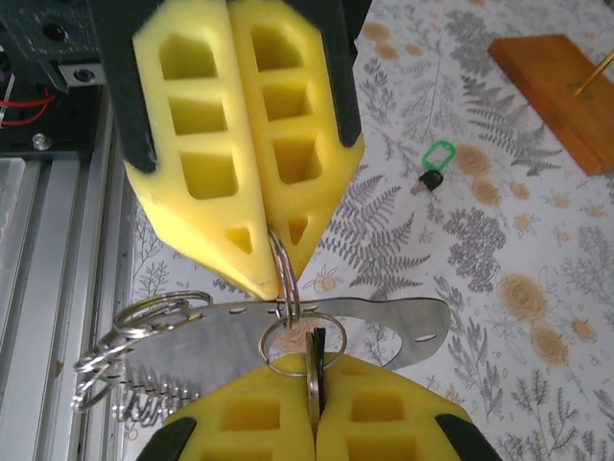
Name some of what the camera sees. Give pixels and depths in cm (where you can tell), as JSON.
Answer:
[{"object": "dark key", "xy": [314, 357], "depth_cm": 7.8}, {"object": "keyring", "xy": [288, 331]}]

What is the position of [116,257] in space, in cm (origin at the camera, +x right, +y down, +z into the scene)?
(-14.6, 2.1, 28.2)

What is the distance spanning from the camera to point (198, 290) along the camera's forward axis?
10.82 inches

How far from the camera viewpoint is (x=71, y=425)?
22.3 centimetres

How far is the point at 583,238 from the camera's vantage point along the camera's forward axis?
1.161 feet

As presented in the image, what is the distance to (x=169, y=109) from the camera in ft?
0.239

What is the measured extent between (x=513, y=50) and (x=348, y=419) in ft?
1.772

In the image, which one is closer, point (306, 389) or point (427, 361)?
point (306, 389)

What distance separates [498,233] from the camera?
1.120 ft

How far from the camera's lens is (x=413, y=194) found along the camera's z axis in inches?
13.76

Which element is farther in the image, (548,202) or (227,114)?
(548,202)

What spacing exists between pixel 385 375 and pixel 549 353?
0.928 feet

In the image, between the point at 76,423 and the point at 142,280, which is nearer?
the point at 76,423

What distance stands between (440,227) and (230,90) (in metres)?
0.293

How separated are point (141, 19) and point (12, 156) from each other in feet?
1.020

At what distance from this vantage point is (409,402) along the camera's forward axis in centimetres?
6.6

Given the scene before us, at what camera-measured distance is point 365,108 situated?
399 mm

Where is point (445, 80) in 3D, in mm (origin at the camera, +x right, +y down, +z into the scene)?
(162, -178, 443)
